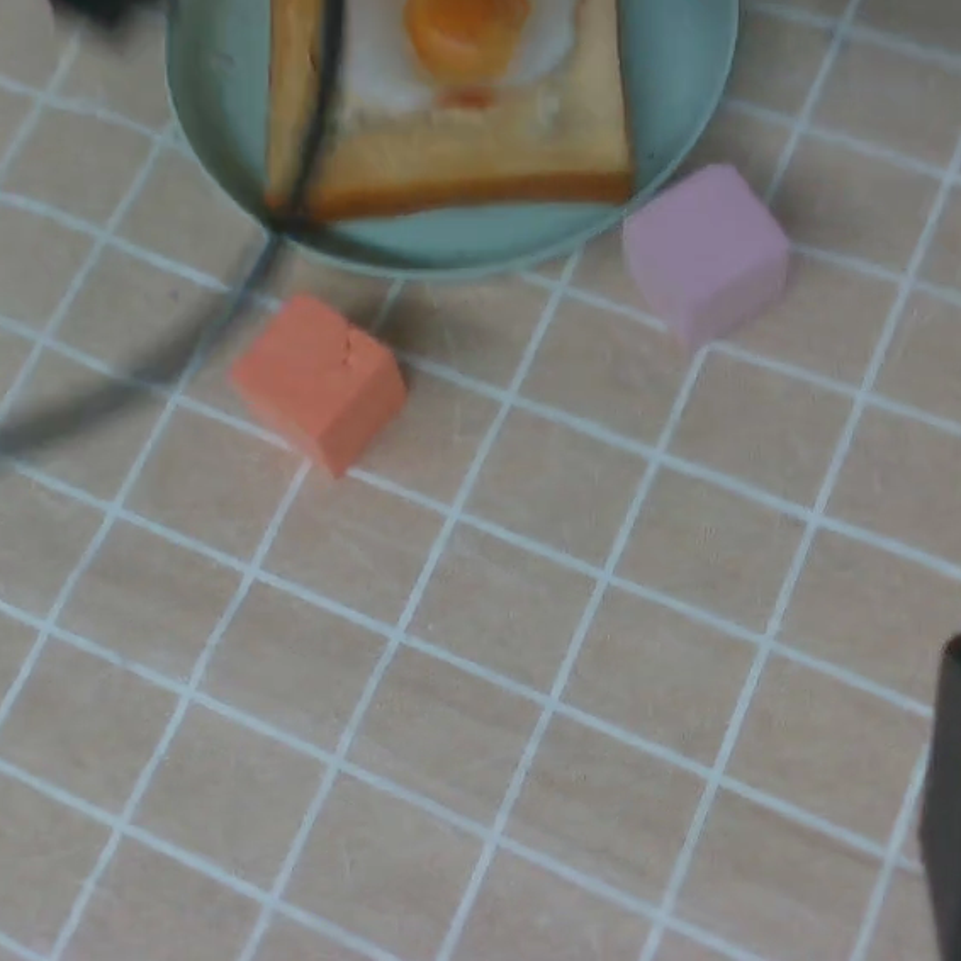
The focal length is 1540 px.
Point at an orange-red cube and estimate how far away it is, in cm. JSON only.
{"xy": [321, 379], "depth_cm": 43.7}
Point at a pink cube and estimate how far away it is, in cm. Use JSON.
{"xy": [703, 248], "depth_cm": 43.9}
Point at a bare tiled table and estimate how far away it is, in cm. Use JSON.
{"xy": [666, 556], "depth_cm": 44.1}
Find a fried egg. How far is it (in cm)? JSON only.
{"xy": [462, 21], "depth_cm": 48.6}
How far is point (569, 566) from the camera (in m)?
0.444
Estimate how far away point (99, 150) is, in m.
0.518
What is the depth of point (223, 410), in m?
0.476
